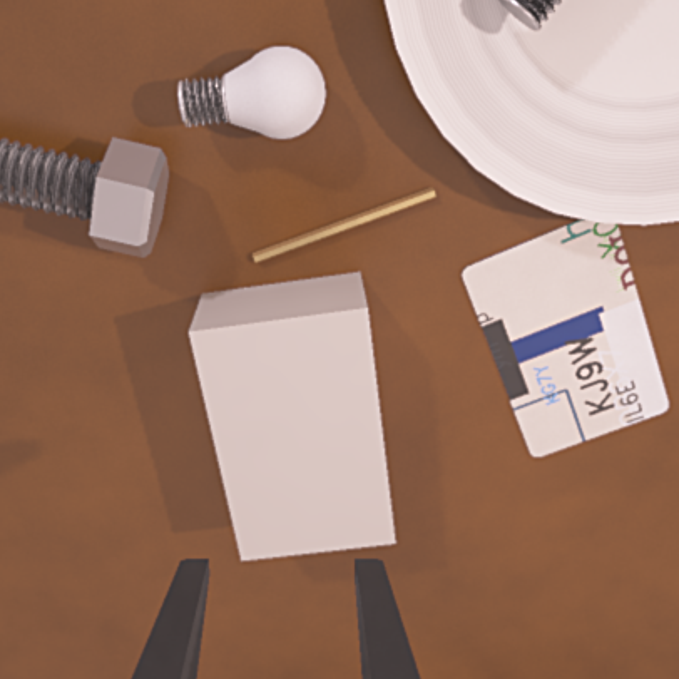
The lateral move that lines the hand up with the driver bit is 0.019 m right.
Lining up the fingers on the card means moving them 0.101 m right and 0.008 m up.
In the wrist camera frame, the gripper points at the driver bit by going up.
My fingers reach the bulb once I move 0.008 m left, 0.093 m up and 0.090 m forward.
